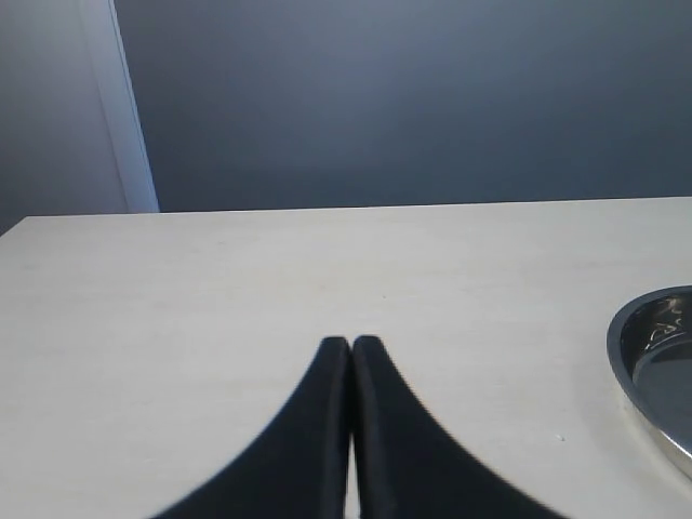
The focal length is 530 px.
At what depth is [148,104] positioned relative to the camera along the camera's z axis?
951 millimetres

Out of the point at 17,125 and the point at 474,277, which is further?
the point at 17,125

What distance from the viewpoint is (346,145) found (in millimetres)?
981

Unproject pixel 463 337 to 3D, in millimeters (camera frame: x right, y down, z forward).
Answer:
(102, 88, 457)

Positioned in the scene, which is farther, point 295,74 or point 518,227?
point 295,74

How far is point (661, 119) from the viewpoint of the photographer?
3.125 feet

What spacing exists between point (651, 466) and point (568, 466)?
52mm

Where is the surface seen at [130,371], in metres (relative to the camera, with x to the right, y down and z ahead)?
(-0.171, 0.109, 0.428)

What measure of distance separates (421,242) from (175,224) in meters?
0.31

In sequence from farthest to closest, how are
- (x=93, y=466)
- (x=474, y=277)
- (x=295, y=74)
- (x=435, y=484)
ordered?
1. (x=295, y=74)
2. (x=474, y=277)
3. (x=93, y=466)
4. (x=435, y=484)

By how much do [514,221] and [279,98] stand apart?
48.3 cm

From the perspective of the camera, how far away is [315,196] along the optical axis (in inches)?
40.61

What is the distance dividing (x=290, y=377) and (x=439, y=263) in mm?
228

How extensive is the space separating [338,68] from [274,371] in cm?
63.2

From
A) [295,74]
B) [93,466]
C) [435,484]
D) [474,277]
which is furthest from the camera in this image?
[295,74]

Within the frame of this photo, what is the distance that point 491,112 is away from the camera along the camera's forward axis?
0.95 meters

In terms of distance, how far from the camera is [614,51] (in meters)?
0.90

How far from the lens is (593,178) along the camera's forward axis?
3.300 feet

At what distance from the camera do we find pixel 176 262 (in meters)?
0.59

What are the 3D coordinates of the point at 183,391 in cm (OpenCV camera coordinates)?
(-12.2, 11.9, 40.6)

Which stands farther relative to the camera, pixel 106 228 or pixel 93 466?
pixel 106 228

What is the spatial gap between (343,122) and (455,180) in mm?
241

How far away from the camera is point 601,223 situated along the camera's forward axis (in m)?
0.65
